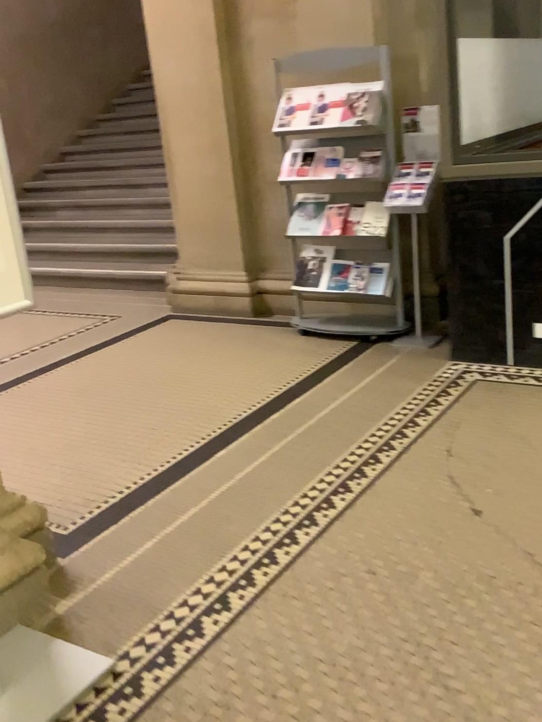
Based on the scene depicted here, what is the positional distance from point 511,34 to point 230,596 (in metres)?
3.84

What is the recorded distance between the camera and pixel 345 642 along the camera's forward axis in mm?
2156

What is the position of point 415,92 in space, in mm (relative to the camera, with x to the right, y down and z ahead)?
(826, -1540, 4581)

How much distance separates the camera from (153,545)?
8.94 feet

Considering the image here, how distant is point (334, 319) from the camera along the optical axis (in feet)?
15.9

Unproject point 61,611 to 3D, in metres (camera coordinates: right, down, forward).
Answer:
(-0.61, 0.73, 2.42)

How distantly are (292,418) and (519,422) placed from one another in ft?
3.19

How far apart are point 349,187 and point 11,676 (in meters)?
3.11

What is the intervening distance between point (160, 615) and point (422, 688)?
30.6 inches

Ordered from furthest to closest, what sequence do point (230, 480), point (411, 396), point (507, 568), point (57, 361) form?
1. point (57, 361)
2. point (411, 396)
3. point (230, 480)
4. point (507, 568)

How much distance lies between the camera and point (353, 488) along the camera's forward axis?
2.96 meters

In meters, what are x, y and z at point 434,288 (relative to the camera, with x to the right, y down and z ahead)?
(0.91, -0.40, 4.49)

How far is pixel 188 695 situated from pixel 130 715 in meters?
0.14

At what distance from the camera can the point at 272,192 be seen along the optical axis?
4.91 m

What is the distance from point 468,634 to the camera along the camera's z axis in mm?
2121

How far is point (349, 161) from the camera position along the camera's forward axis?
4.46 m

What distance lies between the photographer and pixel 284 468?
125 inches

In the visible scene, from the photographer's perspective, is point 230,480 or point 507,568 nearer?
point 507,568

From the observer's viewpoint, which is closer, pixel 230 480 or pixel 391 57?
pixel 230 480

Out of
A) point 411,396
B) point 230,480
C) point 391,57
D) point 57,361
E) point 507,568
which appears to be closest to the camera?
point 507,568

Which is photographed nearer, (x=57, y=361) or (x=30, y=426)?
(x=30, y=426)

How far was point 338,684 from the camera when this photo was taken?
2.01 m

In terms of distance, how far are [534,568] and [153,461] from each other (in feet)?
5.28
